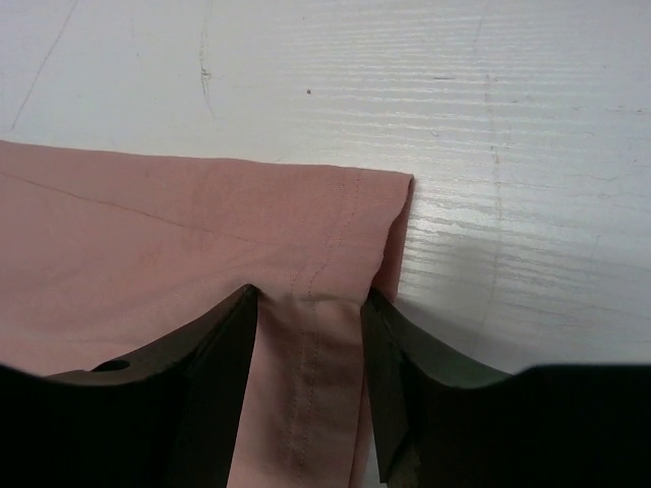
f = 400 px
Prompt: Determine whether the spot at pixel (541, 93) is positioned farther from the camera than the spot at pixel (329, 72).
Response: Nope.

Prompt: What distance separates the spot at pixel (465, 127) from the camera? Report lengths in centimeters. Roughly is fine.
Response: 15

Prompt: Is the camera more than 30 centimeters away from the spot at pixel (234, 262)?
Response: Nope.

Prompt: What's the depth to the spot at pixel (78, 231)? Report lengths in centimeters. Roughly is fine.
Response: 19

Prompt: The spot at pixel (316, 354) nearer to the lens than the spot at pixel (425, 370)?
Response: Nope.

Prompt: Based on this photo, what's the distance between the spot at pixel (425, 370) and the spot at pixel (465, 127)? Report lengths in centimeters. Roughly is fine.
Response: 10

